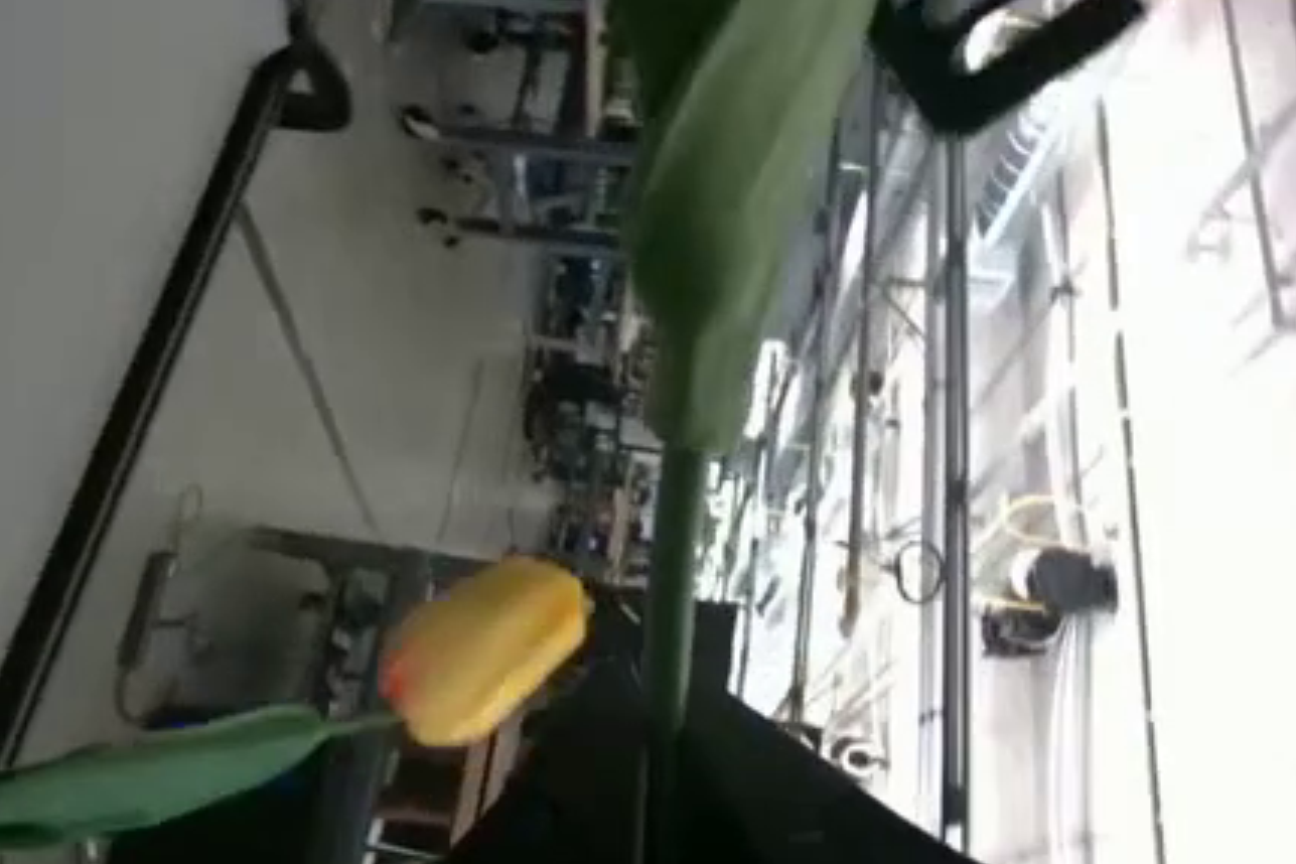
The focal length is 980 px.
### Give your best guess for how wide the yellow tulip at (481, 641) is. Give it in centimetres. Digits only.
2.9

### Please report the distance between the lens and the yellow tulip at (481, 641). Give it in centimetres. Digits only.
20.8

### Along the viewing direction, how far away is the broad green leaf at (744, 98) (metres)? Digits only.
0.084

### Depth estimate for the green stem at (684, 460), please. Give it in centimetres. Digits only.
9.2

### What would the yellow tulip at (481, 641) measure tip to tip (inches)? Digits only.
1.8

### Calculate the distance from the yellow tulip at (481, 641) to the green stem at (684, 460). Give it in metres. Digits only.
0.123

